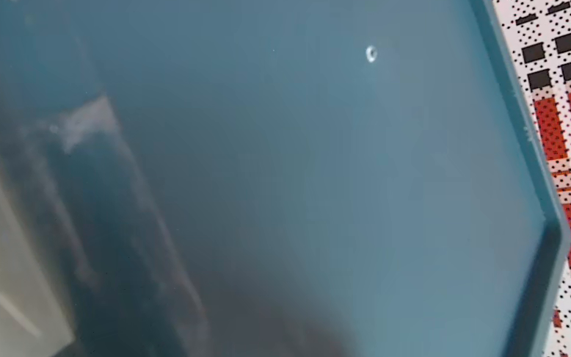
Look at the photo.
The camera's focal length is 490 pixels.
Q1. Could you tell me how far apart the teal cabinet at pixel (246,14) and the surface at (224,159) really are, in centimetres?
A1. 2.8 cm

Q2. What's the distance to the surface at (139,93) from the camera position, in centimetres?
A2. 6.8 cm

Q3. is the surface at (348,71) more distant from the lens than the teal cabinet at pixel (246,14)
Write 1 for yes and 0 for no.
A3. 1

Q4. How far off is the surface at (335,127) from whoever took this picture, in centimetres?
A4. 11.5 cm

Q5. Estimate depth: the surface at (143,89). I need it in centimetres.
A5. 6.9 cm

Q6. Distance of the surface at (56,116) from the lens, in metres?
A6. 0.054 m

